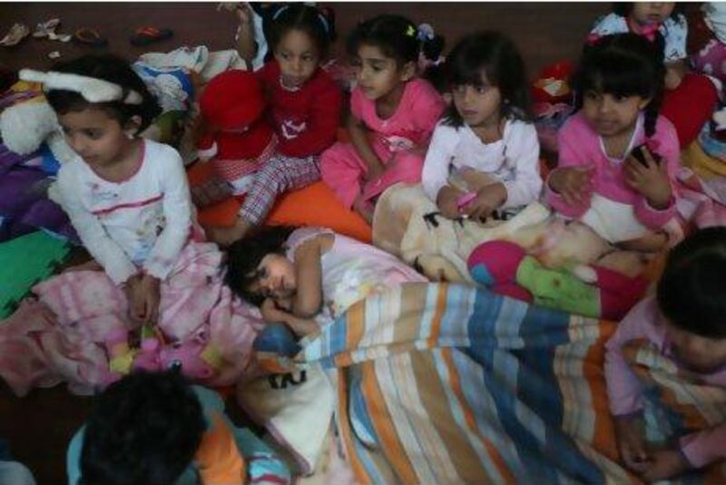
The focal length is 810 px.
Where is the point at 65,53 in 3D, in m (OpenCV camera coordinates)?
(-0.87, -0.56, 2.37)

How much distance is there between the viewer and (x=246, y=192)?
74.9 inches

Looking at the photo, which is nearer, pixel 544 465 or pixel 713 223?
pixel 544 465

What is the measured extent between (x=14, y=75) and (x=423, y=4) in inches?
47.6

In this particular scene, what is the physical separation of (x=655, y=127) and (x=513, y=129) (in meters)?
0.28

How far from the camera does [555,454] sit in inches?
49.4

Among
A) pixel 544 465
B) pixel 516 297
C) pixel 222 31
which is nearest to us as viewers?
pixel 544 465

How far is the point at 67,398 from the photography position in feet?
5.06

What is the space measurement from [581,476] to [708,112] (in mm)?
1016

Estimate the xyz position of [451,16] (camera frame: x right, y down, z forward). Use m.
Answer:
(0.27, -0.68, 2.44)

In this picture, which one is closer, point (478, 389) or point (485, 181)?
point (478, 389)

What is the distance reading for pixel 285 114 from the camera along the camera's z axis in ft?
6.16

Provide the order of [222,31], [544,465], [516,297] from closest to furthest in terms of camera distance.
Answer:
[544,465], [516,297], [222,31]

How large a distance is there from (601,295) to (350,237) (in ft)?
1.78

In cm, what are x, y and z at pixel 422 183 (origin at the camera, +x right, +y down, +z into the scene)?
(13, -13, 174)

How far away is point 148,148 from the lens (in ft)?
5.20

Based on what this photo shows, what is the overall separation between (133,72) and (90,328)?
50cm

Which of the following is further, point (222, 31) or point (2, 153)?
point (222, 31)

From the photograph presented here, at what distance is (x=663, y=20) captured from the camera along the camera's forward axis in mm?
1915

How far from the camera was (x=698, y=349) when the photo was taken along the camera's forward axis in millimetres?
1162

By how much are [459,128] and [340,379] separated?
0.63m

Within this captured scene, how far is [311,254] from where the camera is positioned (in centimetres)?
158

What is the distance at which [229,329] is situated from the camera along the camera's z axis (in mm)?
1564
